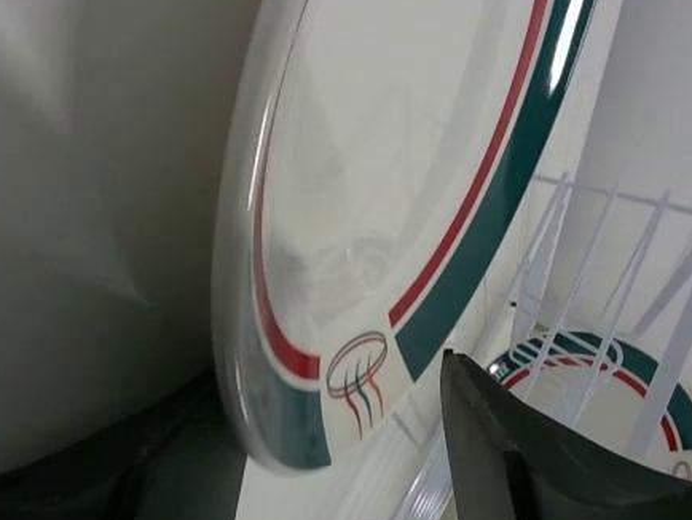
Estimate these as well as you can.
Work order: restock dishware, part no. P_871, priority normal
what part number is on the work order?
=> P_871
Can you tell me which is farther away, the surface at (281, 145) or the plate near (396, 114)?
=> the plate near (396, 114)
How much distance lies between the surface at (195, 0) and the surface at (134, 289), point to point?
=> 46 millimeters
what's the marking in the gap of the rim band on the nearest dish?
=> oval ring with wavy lines below
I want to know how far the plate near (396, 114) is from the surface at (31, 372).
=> 104 millimeters
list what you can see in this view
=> Two plates with green and red rims, a white wire rack, and dark gripper fingers at the bottom edge.
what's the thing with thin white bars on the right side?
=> It's a white wire rack.
